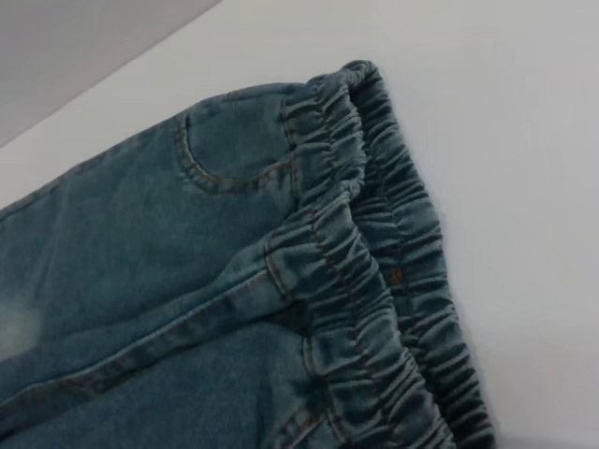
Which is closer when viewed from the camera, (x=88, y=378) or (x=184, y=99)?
(x=88, y=378)

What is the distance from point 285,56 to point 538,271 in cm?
21.2

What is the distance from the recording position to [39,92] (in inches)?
18.04

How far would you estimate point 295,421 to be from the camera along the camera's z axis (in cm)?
23.7

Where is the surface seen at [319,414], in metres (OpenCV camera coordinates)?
(0.006, 0.079, 0.234)

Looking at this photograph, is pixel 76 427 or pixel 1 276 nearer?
pixel 76 427

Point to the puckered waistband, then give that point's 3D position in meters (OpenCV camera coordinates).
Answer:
(374, 272), at (0.030, 0.022, 0.248)

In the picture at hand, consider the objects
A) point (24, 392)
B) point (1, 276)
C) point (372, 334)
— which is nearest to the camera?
point (372, 334)

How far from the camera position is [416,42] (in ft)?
1.021

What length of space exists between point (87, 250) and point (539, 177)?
0.270 m

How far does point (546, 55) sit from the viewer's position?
268 mm

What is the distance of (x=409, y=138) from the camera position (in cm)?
28.6

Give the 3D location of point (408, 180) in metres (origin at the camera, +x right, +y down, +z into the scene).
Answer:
(0.049, -0.021, 0.269)

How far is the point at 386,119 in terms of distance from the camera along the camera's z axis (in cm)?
29.1

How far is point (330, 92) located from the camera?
0.299 m

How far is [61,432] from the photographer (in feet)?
0.969

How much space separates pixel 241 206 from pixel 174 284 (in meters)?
0.057

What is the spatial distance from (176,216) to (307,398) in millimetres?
146
